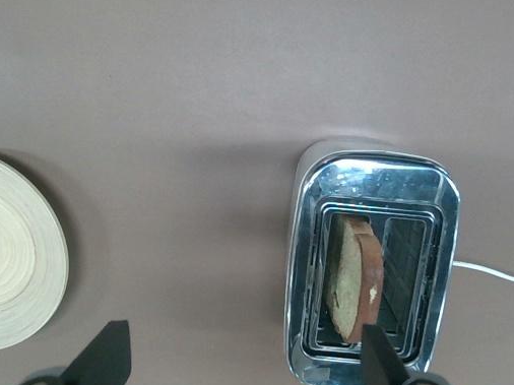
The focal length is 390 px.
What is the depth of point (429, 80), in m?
0.516
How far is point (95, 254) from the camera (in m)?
0.578
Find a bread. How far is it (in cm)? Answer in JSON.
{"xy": [352, 286], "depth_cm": 33.9}
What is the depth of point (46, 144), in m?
0.550
